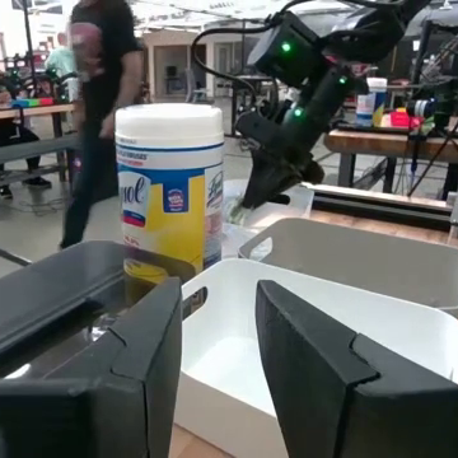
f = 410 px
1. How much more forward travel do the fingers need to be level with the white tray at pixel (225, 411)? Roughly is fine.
0.11 meters
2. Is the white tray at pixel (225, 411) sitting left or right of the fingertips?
right
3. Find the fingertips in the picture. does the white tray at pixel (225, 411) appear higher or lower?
lower
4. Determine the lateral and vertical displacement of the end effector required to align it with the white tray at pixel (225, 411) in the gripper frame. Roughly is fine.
0.01 meters to the right / 0.14 meters down
